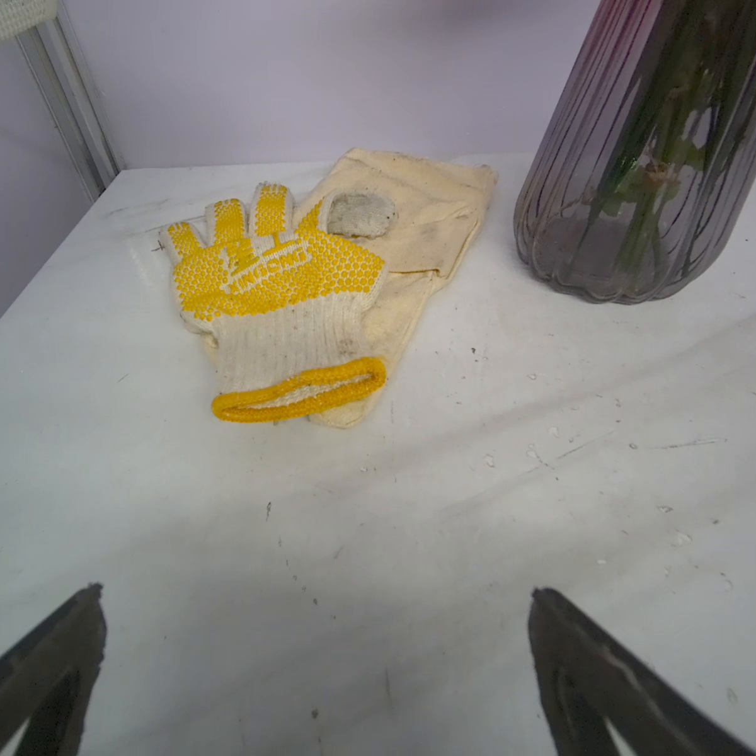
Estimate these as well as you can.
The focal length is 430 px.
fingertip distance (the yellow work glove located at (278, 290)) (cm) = 16.3
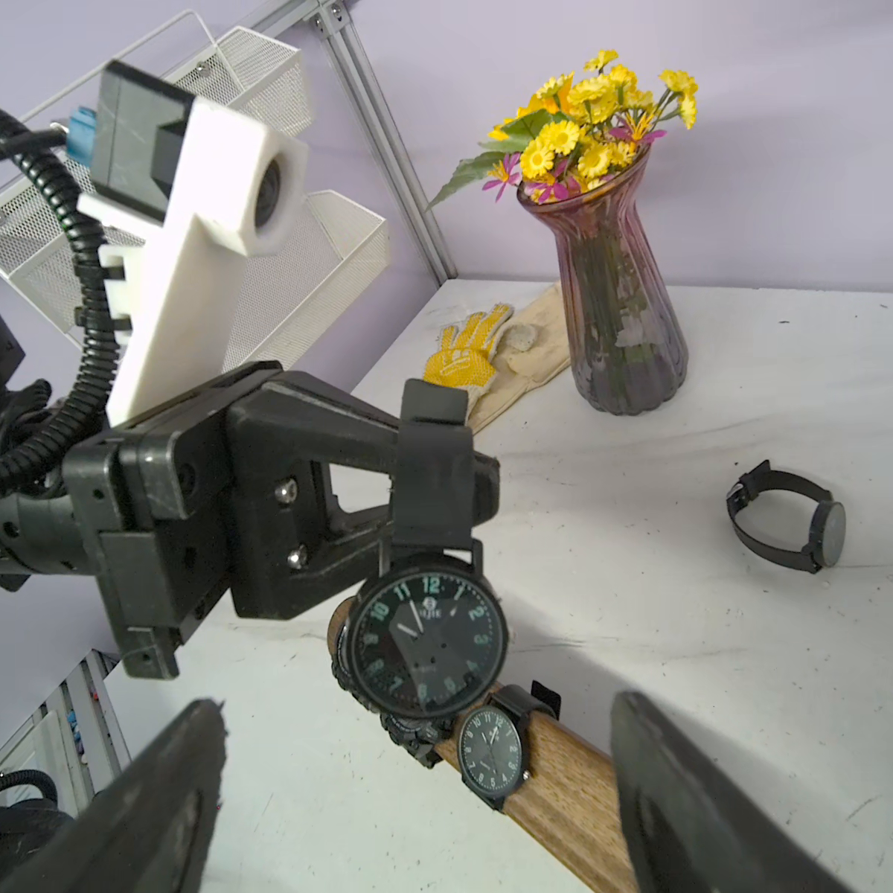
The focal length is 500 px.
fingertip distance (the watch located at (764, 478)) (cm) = 37.8
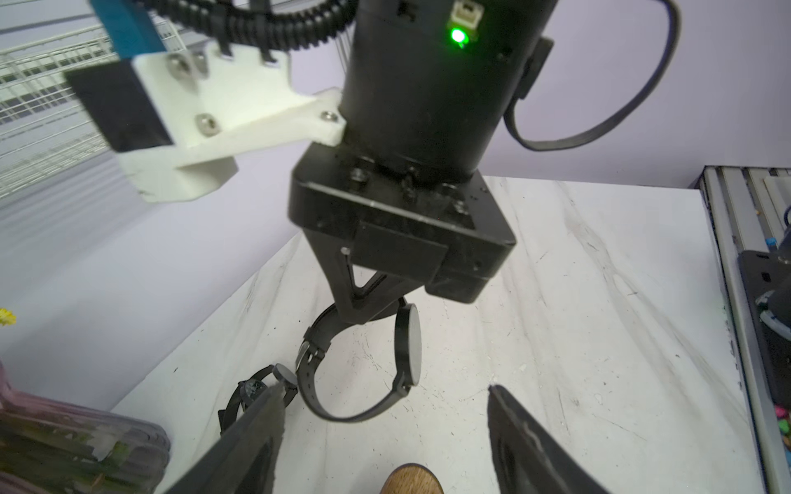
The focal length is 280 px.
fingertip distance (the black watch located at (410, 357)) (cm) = 6.9
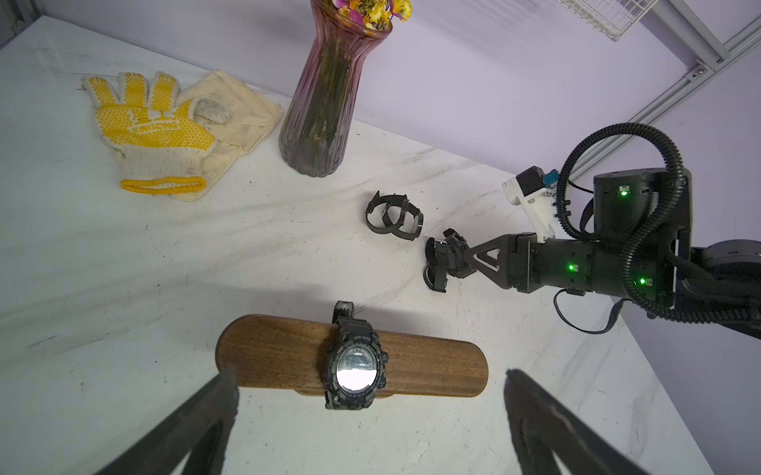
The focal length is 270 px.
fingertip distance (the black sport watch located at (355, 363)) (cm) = 12.6
